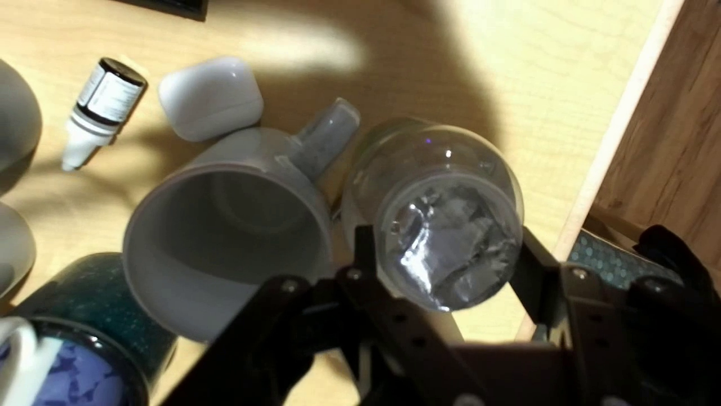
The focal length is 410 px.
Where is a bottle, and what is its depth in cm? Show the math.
Position in the image: (111, 93)
Endpoints: (66, 169), (127, 66)
Apparent span = sqrt((127 - 66)^2 + (169 - 66)^2) = 120 px
True span: about 7.5 cm
Depth = focal length * true span / apparent span = 410 * 7.5 / 120 = 25.6 cm
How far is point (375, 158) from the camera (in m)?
0.183
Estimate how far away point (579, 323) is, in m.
0.093
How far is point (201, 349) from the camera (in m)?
0.327
